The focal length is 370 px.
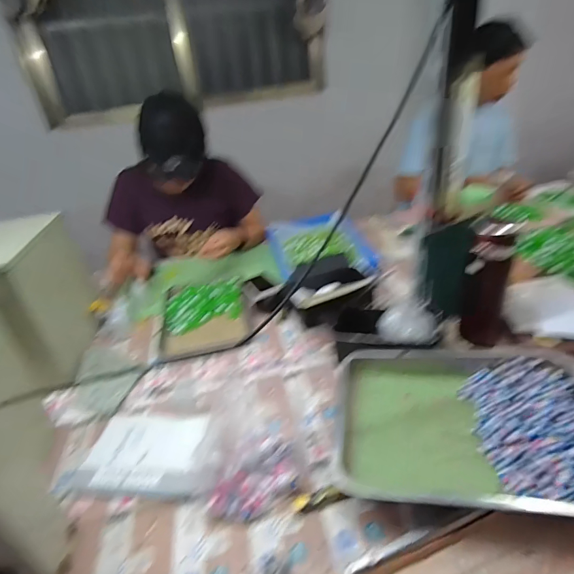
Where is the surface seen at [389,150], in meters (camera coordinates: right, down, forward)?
(0.519, -0.687, 1.881)

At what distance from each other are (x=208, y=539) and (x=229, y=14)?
2.161 metres

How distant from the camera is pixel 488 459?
490 millimetres

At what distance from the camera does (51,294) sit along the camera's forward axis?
72.9 centimetres

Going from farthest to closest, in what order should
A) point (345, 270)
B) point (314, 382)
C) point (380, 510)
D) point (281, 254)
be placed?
point (281, 254)
point (345, 270)
point (314, 382)
point (380, 510)

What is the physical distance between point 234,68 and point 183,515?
208.6 cm

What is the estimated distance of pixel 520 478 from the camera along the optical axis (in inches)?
17.98

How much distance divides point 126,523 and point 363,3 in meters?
2.145

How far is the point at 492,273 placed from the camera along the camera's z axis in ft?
1.994

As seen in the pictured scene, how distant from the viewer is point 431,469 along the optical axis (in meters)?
0.502

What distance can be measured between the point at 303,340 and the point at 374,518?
366 millimetres

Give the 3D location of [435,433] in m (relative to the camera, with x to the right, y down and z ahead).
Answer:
(0.215, 0.212, 0.541)

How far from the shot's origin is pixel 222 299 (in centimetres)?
92.8

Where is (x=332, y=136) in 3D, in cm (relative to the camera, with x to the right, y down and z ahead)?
(25.3, -83.7, 208.1)

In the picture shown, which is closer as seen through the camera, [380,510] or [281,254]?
[380,510]

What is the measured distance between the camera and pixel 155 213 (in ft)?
3.792

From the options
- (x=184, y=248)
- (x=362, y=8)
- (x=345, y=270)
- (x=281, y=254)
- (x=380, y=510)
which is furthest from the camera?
(x=362, y=8)

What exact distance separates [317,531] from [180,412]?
0.305 meters

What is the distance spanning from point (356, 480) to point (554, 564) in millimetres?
224

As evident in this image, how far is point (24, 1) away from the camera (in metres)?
1.557

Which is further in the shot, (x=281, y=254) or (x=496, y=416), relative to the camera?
(x=281, y=254)

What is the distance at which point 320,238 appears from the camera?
1.136 metres
